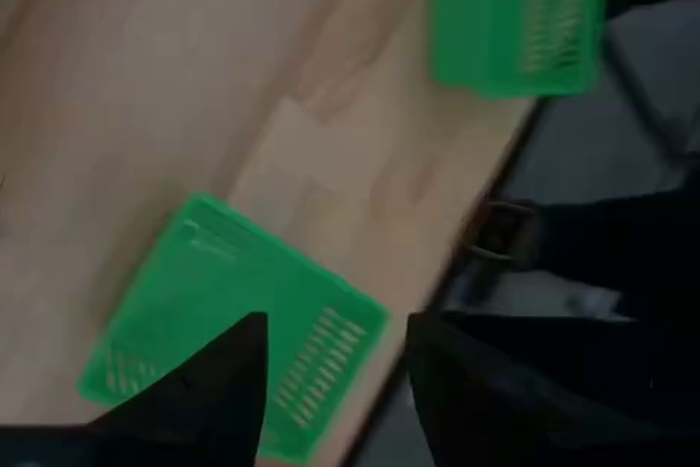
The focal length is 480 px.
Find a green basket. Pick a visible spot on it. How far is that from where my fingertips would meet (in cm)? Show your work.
Where the fingertips would meet: pixel (345, 339), depth: about 11.0 cm
Green basket: pixel (513, 31), depth: about 37.6 cm
Ahead = object depth - fingertip depth = 37.6 - 11.0 = 26.6 cm
Right of the fingertips: about 15.8 cm
Down from the fingertips: about -19.6 cm
Distance = sqrt(ahead^2 + right^2 + down^2) = sqrt(26.6^2 + 15.8^2 + (-19.6)^2) = 36.6 cm
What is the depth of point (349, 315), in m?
0.320
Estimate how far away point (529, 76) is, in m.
0.378
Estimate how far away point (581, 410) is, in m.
0.064
